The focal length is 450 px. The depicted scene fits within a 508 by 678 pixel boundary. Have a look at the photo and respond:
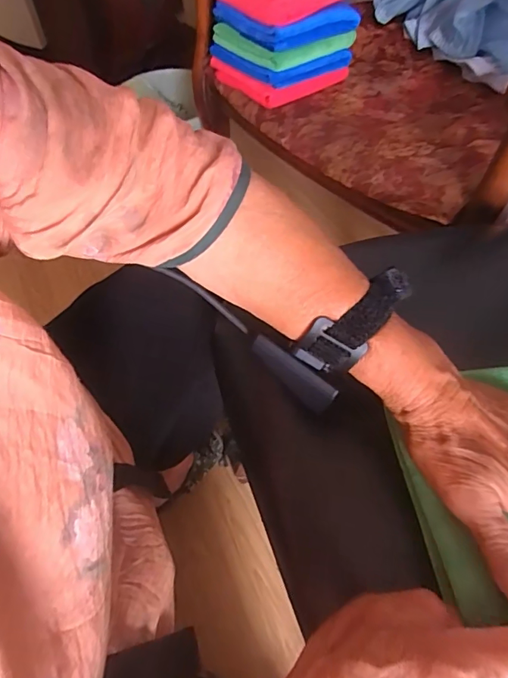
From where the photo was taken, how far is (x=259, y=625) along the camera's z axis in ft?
2.23

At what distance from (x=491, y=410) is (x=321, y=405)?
0.10m

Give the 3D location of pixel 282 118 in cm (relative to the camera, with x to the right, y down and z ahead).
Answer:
(4.3, -35.0, 67.9)

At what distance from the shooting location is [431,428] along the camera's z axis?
27.7cm

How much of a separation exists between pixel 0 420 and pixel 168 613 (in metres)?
0.29

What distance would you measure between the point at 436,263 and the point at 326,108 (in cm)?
36.3

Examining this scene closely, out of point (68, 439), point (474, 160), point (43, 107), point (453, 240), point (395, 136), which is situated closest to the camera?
point (43, 107)

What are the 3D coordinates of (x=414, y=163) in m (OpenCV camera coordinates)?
(0.213, -0.242, 0.597)

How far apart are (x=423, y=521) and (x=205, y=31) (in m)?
0.89

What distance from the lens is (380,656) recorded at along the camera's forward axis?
22.0 centimetres

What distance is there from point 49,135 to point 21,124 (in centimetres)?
1.2

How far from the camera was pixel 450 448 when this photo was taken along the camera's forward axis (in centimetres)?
26.9

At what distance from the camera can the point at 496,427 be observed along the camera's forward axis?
280mm

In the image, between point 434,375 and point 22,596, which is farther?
point 434,375

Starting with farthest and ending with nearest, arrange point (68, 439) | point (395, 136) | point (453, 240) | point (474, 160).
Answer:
point (395, 136) > point (474, 160) > point (453, 240) > point (68, 439)

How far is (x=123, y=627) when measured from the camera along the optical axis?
0.35m

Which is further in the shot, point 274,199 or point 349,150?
point 349,150

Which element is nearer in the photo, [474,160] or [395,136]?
[474,160]

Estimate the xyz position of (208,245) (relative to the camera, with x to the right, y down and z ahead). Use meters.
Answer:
(-0.029, -0.059, 0.269)

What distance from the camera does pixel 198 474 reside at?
74.3 centimetres

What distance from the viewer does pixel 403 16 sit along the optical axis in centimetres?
80.8

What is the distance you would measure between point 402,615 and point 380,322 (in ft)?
0.49

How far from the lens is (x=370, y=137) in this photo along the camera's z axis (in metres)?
0.64
